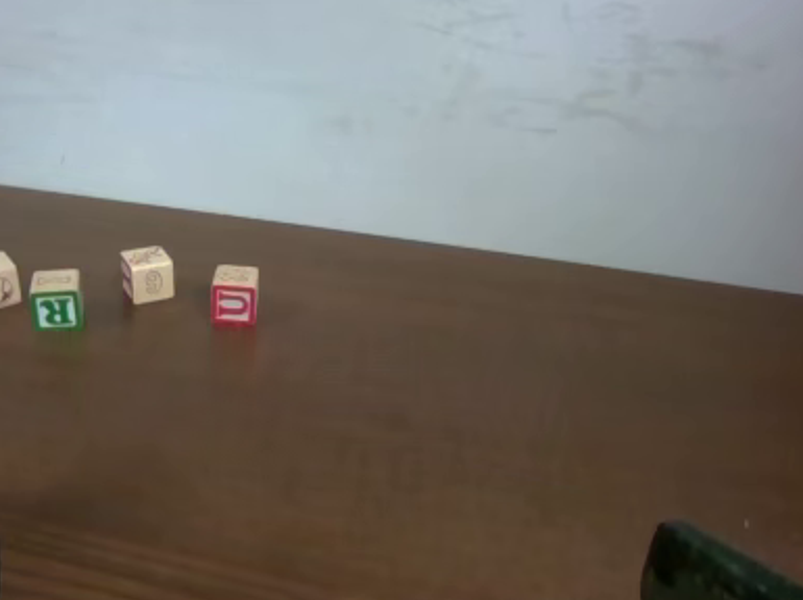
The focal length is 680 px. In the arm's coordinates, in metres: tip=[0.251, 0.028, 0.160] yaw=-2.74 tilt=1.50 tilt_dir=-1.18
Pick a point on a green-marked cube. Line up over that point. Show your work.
Green-marked cube: pixel (57, 284)
Going straight down, the gripper lands: below the image
Offset right in the image ≈ -0.162 m
Offset up in the image ≈ 0.329 m
Image right, in the arm's axes = (cos(yaw), sin(yaw)) = (cos(-2.74), sin(-2.74)) = (-0.920, -0.391)
Image up, in the arm's axes = (-sin(yaw), cos(yaw)) = (0.391, -0.920)
Move = offset right · image right + offset up · image up = -0.162 · (-0.920, -0.391) + 0.329 · (0.391, -0.920) = (0.278, -0.239) m
Goal = tip + move = (0.251, 0.028) + (0.278, -0.239) = (0.529, -0.211) m
Length of the move = √(0.278² + (-0.239)²) = 0.367 m
Lined up before moving (within 0.02 m)? 0.367 ≥ 0.02, so no
